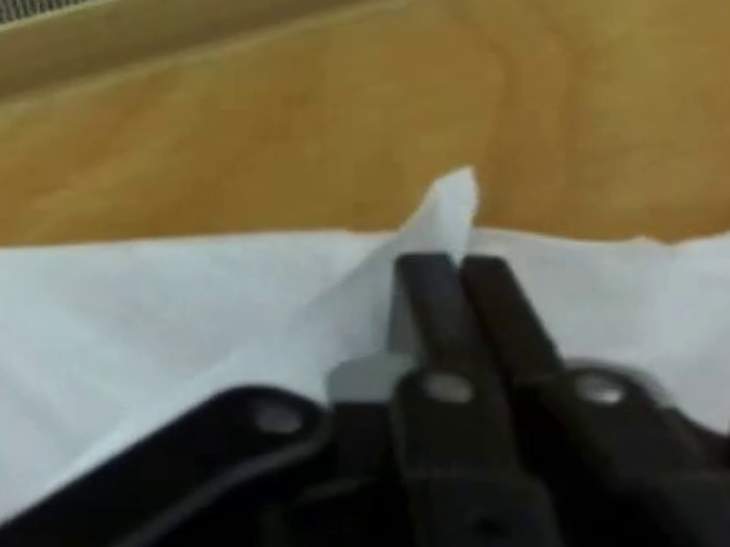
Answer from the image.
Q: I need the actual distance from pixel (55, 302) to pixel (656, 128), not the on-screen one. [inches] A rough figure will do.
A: 3in
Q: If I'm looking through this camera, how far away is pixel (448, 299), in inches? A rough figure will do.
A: 6in
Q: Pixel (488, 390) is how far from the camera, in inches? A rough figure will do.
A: 5in
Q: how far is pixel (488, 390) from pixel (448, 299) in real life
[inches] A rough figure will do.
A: 1in
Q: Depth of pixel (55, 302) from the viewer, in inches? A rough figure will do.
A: 7in
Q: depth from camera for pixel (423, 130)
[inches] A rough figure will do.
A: 7in
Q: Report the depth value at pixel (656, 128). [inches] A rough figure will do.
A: 7in
